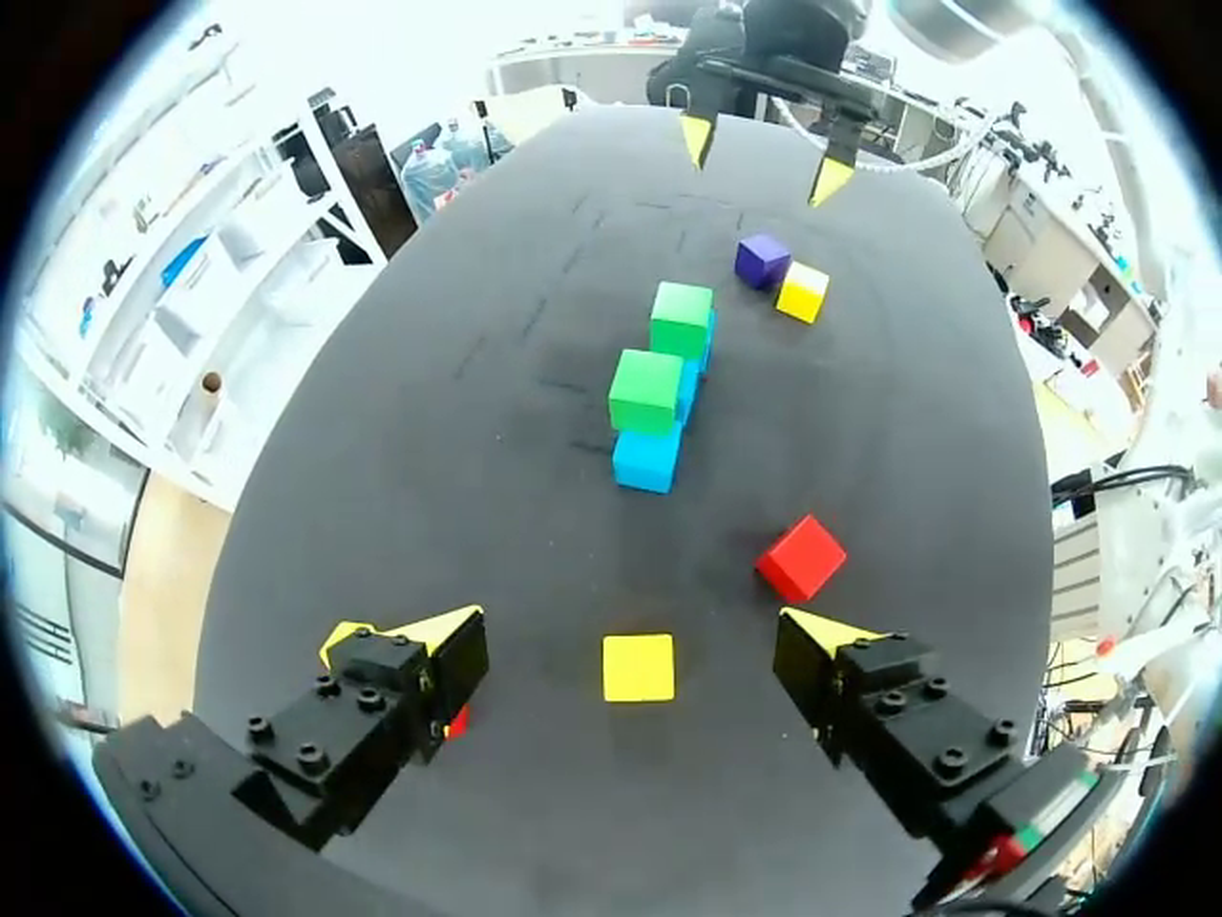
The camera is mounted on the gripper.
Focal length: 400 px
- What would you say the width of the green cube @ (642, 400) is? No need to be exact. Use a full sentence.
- The real width of the green cube @ (642, 400) is roughly 29 millimetres.
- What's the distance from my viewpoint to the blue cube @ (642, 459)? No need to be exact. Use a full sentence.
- The estimated depth of the blue cube @ (642, 459) from the camera is 197 millimetres.
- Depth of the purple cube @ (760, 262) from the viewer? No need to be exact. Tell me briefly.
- The depth at the purple cube @ (760, 262) is 262 millimetres.
